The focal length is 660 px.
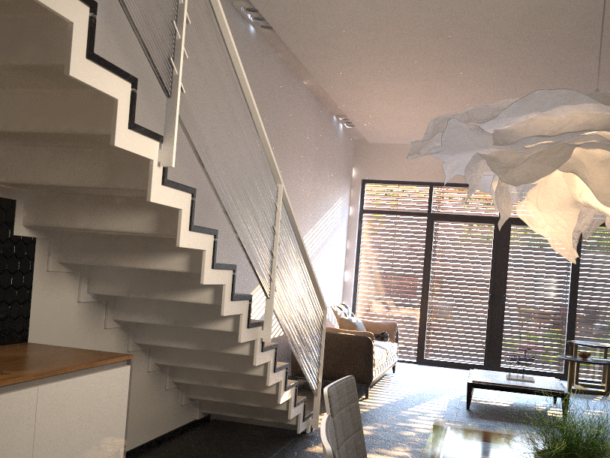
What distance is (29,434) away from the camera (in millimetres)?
2508

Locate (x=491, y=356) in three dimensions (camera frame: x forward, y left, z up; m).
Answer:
(10.15, -2.89, -1.97)

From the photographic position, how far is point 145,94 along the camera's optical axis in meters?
4.43

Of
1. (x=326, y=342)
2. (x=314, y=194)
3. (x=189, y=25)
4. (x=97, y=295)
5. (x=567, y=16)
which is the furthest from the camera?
(x=314, y=194)

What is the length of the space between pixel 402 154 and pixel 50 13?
8736 mm

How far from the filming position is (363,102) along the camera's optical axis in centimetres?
807

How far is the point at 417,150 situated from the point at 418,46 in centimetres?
411

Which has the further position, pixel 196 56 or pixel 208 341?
pixel 208 341

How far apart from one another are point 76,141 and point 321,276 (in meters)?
6.69

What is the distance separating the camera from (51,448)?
264 cm

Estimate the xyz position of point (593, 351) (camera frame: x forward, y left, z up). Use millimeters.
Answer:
(9829, -4348, -1849)

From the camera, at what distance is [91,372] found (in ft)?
9.59

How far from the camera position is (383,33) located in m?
5.75

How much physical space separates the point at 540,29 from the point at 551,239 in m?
3.83

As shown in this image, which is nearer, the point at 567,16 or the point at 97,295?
the point at 97,295

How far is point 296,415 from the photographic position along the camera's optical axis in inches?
207

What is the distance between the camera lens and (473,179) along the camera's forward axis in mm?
2126

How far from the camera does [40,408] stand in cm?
257

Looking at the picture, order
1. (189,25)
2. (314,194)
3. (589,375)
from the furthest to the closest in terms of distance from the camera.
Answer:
(589,375), (314,194), (189,25)

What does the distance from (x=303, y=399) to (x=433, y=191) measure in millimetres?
6157

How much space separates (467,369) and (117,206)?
26.8 ft

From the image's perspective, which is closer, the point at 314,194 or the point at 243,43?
the point at 243,43

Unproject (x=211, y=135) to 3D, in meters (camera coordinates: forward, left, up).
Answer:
(3.16, 0.44, 0.44)
